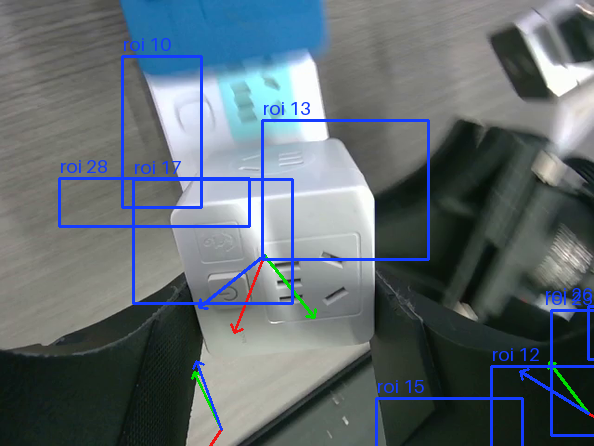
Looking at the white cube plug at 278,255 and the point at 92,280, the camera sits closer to the white cube plug at 278,255.
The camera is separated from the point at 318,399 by 11.8 in.
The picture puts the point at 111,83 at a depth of 7.1 in.
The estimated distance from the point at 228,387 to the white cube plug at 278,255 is 7.3 in.
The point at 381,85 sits 10.3 in from the camera.
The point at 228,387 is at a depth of 10.0 in.
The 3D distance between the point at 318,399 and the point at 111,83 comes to 10.6 in.
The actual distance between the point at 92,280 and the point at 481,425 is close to 7.7 in.
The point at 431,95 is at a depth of 11.3 in.
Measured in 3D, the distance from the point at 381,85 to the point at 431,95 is 2.0 in.
